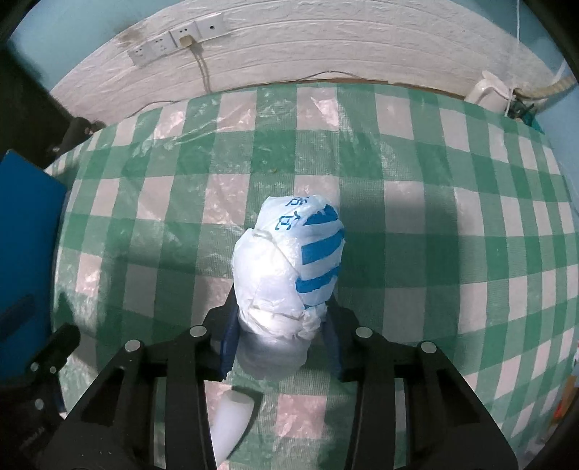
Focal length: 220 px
(1) Grasp planning: width of the white plastic bag?
Solution: Around 43 millimeters across.
(2) Quick one: depth of the white tube?
Solution: I'd say 101 millimeters.
(3) Give me the range from the camera to the white plastic bag.
Solution: Roughly 83 millimeters from the viewpoint.
(4) I want to know how far the white plastic bag @ (286, 261) is from the white tube @ (236, 407).
Solution: 98 millimeters or so.
